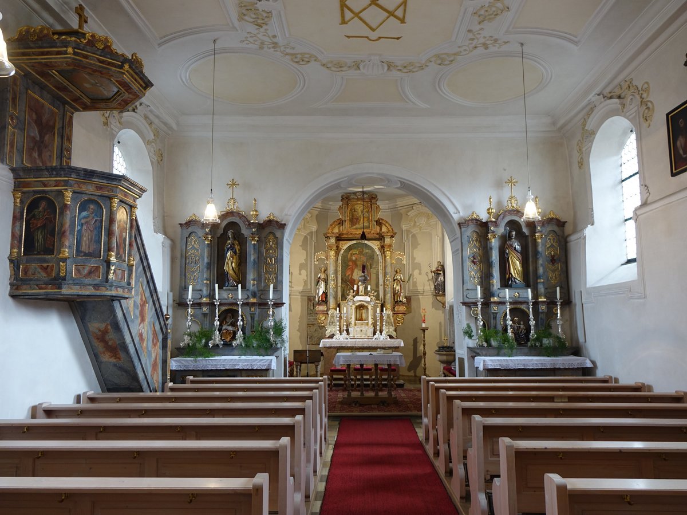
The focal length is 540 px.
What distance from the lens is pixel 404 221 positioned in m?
18.2

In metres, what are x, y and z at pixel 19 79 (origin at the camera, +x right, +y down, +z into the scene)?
(-3.37, -1.85, 5.59)

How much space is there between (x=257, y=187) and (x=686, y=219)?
7678mm

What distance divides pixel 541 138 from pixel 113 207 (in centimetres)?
907

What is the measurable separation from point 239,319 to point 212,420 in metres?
6.51

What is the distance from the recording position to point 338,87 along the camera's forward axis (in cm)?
998

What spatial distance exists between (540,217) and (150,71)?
7844mm

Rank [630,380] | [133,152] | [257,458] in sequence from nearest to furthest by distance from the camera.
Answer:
[257,458]
[630,380]
[133,152]

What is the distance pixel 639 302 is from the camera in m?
8.08

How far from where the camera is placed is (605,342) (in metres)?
9.30

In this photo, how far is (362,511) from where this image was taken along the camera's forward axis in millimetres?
4863

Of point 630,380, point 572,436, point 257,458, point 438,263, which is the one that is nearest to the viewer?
point 257,458

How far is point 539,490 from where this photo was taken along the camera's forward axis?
11.3ft

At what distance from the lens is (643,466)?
336 cm

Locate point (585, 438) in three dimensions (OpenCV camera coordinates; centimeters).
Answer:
(182, 136, 404)

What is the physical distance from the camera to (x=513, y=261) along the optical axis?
425 inches

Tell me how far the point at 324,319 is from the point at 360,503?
1193 cm

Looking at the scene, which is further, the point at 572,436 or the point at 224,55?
the point at 224,55

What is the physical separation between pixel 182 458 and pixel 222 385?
374 centimetres

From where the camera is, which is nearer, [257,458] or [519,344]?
[257,458]

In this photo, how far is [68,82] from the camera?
5.83 meters

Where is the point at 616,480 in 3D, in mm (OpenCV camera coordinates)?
(1291, 1051, 2539)

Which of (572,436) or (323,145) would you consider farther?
(323,145)
